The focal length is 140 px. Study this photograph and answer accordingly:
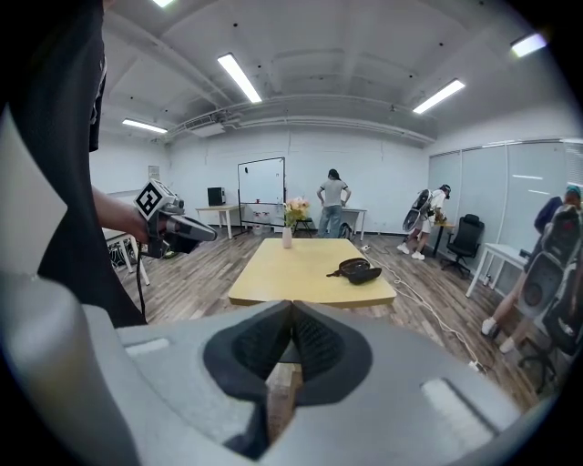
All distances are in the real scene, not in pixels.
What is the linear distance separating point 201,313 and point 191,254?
65.38 inches

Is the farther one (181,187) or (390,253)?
(181,187)

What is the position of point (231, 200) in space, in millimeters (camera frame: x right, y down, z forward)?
(-1864, -957, 3968)

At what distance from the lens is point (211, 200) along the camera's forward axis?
3486 mm

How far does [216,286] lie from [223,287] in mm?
106

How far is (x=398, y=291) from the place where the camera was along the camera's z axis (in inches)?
54.68

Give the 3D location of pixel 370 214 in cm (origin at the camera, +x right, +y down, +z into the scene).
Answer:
(219.8, -49.1, 355.7)

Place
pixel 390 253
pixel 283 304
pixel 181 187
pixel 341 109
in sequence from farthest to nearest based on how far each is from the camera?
pixel 181 187 > pixel 341 109 > pixel 390 253 > pixel 283 304

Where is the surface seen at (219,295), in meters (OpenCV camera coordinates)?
(-0.852, 0.751, 1.421)

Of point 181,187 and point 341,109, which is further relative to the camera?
point 181,187

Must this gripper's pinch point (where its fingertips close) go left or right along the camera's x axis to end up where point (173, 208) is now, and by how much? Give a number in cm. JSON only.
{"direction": "left", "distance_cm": 25.4}

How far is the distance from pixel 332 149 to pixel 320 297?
12.838 ft

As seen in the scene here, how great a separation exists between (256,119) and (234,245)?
10.509ft

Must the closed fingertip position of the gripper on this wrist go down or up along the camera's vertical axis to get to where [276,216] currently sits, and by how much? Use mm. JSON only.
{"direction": "up", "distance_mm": 483}

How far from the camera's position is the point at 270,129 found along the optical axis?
11.097 feet

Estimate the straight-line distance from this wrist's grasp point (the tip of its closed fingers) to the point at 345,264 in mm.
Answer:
529

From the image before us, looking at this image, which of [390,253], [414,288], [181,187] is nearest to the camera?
[414,288]

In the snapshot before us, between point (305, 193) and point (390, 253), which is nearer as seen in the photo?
point (390, 253)

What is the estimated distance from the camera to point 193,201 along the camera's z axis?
415.6 centimetres

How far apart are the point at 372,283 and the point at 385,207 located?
386.3 centimetres

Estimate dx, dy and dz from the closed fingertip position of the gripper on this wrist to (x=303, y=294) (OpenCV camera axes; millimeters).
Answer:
(47, 169, 352)

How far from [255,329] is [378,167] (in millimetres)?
4372

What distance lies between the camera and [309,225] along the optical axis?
3846mm

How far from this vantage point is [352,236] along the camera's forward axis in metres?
3.139

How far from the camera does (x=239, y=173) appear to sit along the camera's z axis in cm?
301.1

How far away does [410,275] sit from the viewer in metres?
1.670

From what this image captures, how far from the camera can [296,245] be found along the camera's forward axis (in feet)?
2.932
